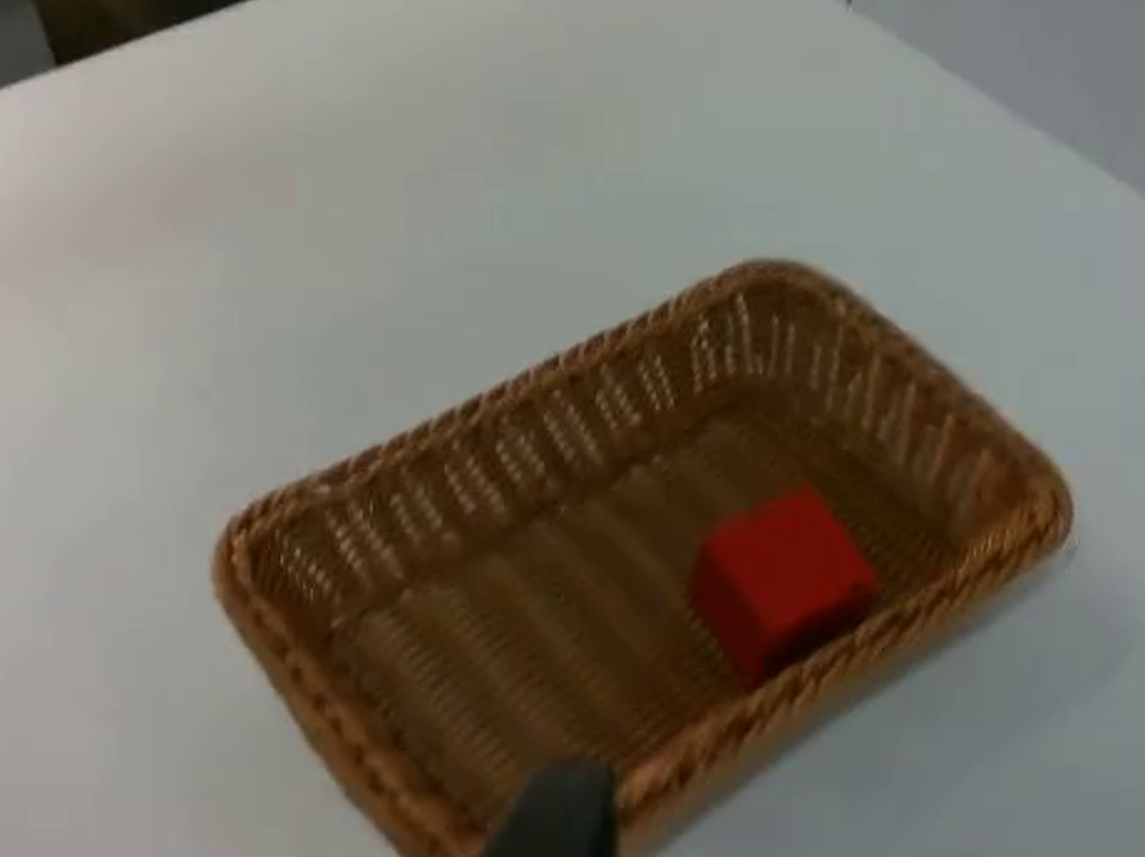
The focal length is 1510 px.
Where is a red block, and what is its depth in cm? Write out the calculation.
Position in the image: (786, 582)
Opposite edges: (709, 626), (847, 534)
Size in the image = sqrt((847 - 709)^2 + (626 - 534)^2) = 166 px
Real size ≈ 6.6 cm
Depth = focal length * real size / size in the image = 1510 * 6.6 / 166 = 60.0 cm
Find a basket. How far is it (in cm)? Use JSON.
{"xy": [460, 602], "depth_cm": 61.1}
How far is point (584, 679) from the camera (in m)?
0.587
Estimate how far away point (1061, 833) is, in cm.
56.5
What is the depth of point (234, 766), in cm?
56.9
